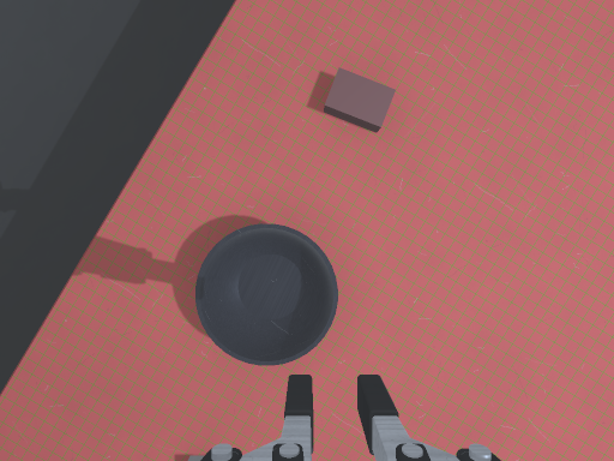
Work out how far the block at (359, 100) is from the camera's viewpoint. 25.2 centimetres.
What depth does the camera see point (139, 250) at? 27.2 centimetres.
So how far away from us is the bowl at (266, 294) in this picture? 26.8 centimetres.
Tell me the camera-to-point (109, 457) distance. 27.6 centimetres.
